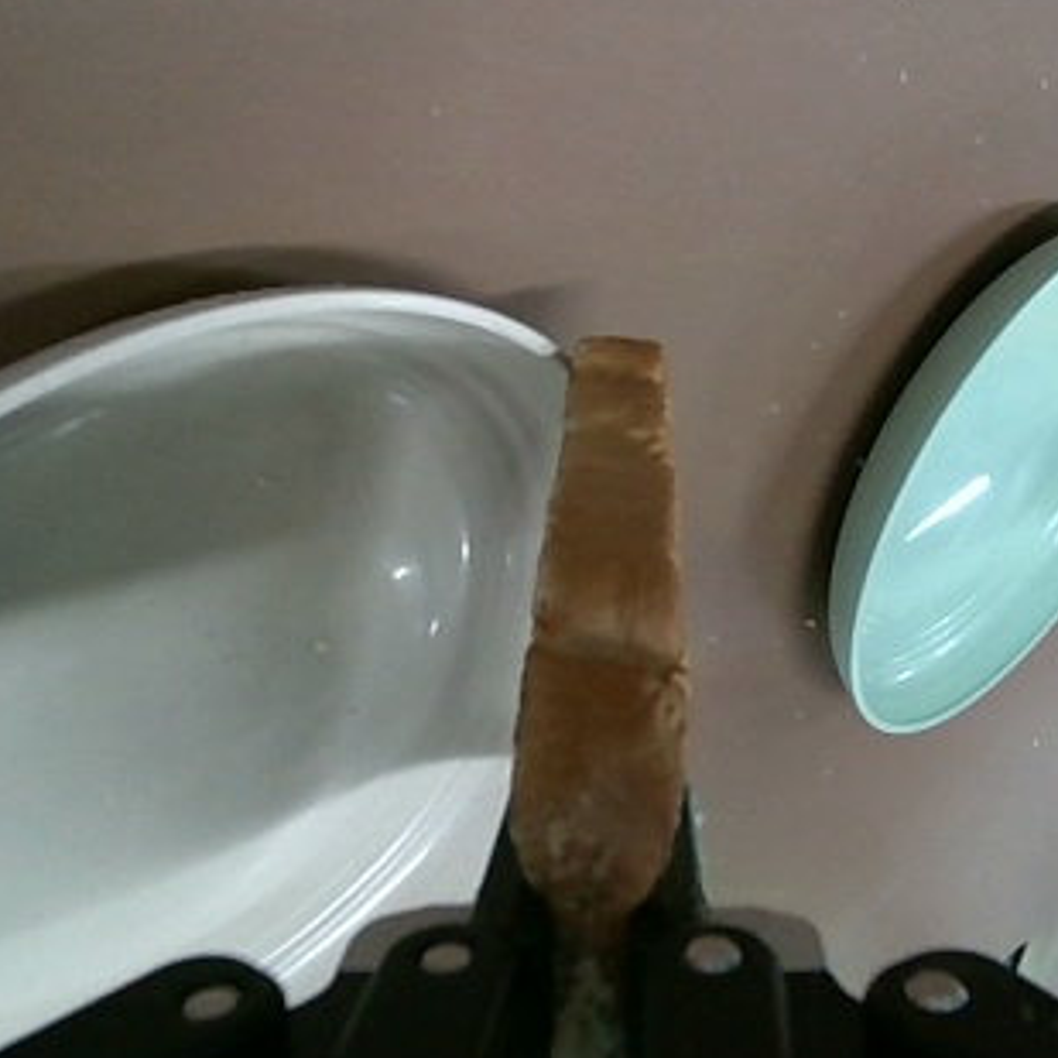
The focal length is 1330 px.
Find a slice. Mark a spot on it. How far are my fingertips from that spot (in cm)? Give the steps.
Where the fingertips would meet: at (603, 851), depth ≈ 16.4 cm
Slice: at (607, 662), depth ≈ 13.7 cm
Ahead = object depth − fingertip depth = 13.7 − 16.4 = -2.7 cm
Right of the fingertips ≈ 0.2 cm
Down from the fingertips ≈ -3.0 cm
Distance = √(ahead² + right² + down²) = √((-2.7)² + 0.2² + (-3.0)²) = 4.0 cm
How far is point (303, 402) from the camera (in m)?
0.227
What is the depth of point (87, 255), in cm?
20.0
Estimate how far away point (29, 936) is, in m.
0.240
